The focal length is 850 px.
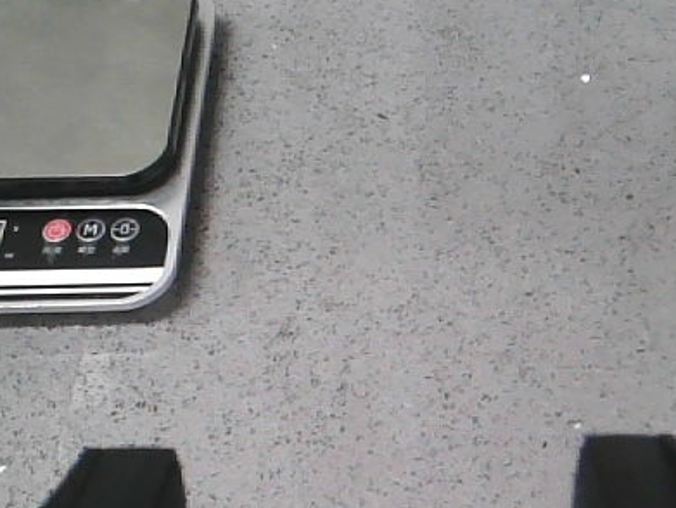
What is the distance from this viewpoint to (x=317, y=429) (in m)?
0.330

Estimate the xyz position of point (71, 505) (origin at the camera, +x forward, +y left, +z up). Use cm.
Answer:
(9.3, 2.9, -2.7)

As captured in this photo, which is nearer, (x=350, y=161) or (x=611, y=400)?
(x=611, y=400)

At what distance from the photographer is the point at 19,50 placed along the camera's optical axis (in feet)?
1.384

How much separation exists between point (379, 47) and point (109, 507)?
0.400m

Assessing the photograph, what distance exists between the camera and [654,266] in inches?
14.44

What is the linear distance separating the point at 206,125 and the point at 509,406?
0.691 ft

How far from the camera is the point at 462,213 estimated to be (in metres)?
0.391

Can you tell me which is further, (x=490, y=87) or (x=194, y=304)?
(x=490, y=87)

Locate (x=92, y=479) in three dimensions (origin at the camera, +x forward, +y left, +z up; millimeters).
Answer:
(98, 28, -26)

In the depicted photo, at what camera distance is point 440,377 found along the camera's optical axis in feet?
1.117

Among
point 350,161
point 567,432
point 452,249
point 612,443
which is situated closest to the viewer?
point 612,443

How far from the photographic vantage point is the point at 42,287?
0.354 metres

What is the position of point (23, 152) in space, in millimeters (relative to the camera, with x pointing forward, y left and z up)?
(380, 138, 44)

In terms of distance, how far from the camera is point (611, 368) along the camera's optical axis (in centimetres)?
33.8

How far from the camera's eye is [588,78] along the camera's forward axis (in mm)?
440

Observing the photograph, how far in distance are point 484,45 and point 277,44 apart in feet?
0.371

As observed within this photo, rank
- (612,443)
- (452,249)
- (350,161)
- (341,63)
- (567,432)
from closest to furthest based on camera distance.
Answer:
(612,443) → (567,432) → (452,249) → (350,161) → (341,63)

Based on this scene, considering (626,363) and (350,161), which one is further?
(350,161)

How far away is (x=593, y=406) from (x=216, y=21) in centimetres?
29.9

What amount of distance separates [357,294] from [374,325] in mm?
18

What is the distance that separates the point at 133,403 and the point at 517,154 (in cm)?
21.2

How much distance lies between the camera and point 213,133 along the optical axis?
16.95 inches
